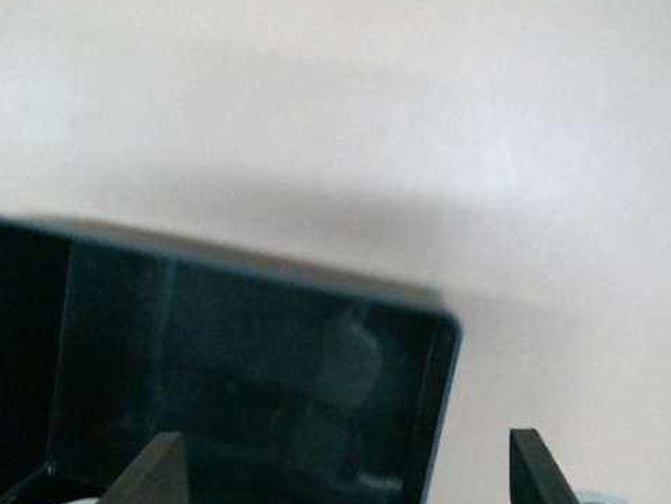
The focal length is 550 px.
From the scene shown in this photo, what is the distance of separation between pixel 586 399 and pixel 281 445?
24.8cm

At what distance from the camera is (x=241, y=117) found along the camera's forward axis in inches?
17.13

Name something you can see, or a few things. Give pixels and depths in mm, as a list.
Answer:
- box (254,351): 457 mm

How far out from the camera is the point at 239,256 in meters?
0.451

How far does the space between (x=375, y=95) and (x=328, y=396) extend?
24.1 cm

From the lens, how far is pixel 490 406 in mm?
428

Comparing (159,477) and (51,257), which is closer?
(159,477)

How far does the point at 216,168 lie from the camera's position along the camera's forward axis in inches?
17.48

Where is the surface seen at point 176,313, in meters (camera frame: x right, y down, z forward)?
(-0.130, 0.050, 0.465)

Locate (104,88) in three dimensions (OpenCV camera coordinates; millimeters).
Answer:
(-184, -131, 453)

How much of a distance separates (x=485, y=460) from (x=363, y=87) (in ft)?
1.015

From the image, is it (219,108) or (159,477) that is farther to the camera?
(219,108)

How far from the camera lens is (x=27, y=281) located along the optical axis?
44.1 centimetres

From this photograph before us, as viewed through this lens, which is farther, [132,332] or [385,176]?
[132,332]

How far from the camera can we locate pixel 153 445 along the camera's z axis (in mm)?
146

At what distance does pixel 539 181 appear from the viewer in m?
0.399

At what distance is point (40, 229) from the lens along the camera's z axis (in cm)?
38.5

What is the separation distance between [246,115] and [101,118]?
0.396 ft
